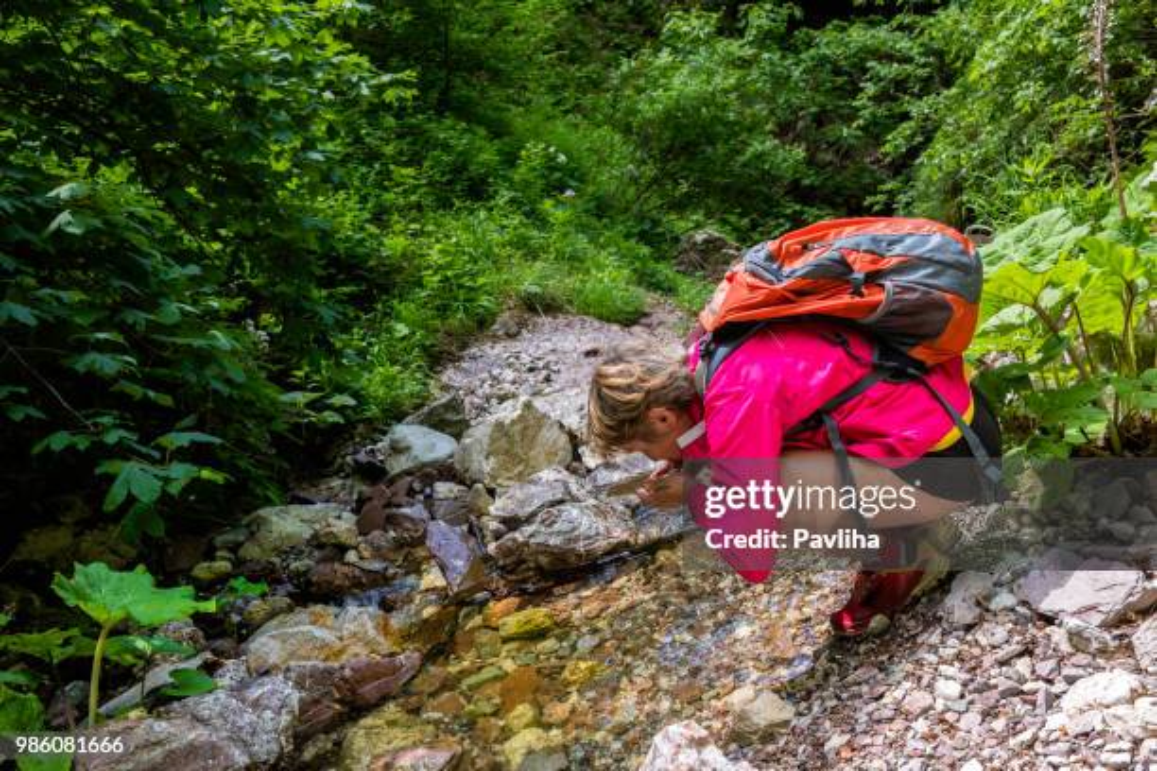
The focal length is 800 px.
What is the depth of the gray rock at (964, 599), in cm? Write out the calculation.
Edge pixels: (980, 572), (954, 627)
True span ~ 19.5 cm
Span in pixels = sqrt((980 - 954)**2 + (627 - 572)**2) = 61 px
Distance from the camera = focal length * true span / span in pixels = 800 * 19.5 / 61 = 255.7 cm
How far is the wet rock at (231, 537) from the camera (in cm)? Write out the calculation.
Edge pixels: (215, 547), (248, 528)
True span ~ 20.1 cm
Span in pixels = sqrt((248 - 215)**2 + (547 - 528)**2) = 38 px
Distance from the camera = focal length * true span / span in pixels = 800 * 20.1 / 38 = 423.2 cm
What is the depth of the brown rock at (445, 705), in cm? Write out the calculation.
Edge pixels: (429, 704), (466, 704)
True span ~ 13.4 cm
Span in pixels = 466 - 429 = 37 px
Distance from the camera = focal length * true span / span in pixels = 800 * 13.4 / 37 = 289.7 cm
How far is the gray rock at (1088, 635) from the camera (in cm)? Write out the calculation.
Edge pixels: (1061, 626), (1116, 646)
True span ~ 15.7 cm
Span in pixels = sqrt((1116 - 1061)**2 + (646 - 626)**2) = 59 px
Distance from the camera = focal length * true span / span in pixels = 800 * 15.7 / 59 = 212.9 cm
